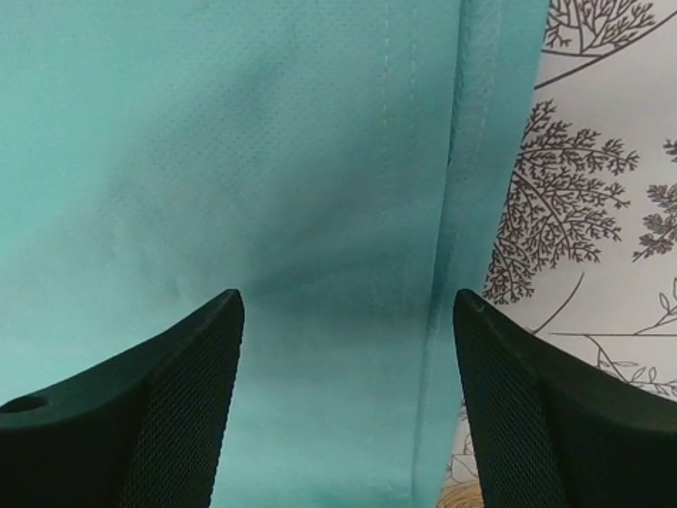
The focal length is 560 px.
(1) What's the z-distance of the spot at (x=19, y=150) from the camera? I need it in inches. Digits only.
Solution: 5.4
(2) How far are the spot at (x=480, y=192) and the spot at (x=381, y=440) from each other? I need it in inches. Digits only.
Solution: 3.8
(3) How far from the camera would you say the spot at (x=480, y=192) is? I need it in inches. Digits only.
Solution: 5.4
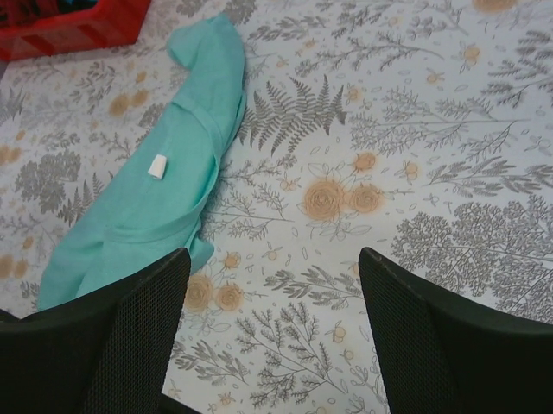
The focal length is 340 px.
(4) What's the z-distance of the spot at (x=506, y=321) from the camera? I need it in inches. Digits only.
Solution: 2.8
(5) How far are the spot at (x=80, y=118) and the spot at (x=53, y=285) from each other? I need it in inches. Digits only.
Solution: 11.3
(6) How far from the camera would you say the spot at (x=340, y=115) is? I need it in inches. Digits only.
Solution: 14.3
